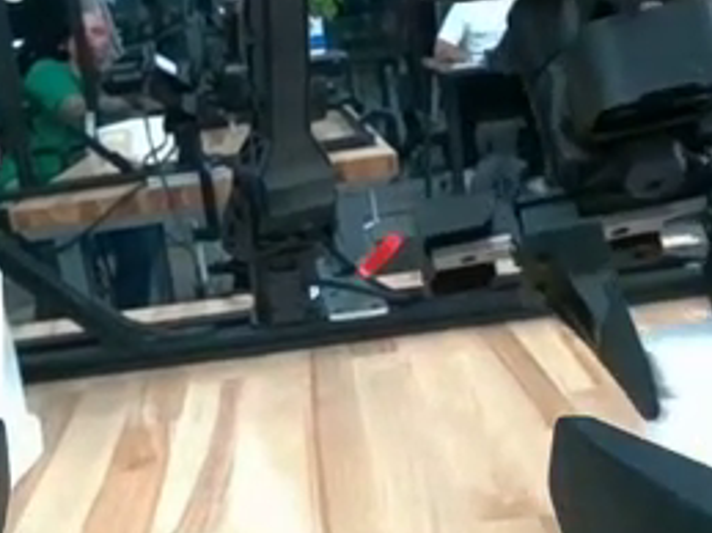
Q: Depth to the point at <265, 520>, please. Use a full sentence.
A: In this image, the depth of the point at <265, 520> is roughly 49.6 cm.
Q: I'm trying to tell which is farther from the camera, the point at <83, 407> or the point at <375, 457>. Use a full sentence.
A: Between the point at <83, 407> and the point at <375, 457>, the one lying at greater depth is the point at <83, 407>.
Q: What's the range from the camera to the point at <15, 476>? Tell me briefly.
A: The point at <15, 476> is at a depth of 57.1 cm.
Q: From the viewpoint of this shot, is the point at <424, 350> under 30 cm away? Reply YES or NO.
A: NO
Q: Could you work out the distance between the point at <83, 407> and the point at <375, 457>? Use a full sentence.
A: The point at <83, 407> and the point at <375, 457> are 25.9 cm apart.
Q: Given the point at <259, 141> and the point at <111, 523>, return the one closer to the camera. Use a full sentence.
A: From the camera's viewpoint, the closer of the point at <259, 141> and the point at <111, 523> is the point at <111, 523>.
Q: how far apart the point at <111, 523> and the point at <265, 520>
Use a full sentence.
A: Between the point at <111, 523> and the point at <265, 520>, the distance is 9.3 cm.
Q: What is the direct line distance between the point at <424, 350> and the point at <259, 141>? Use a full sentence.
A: Measured in 3D, the distance from the point at <424, 350> to the point at <259, 141> is 21.1 cm.
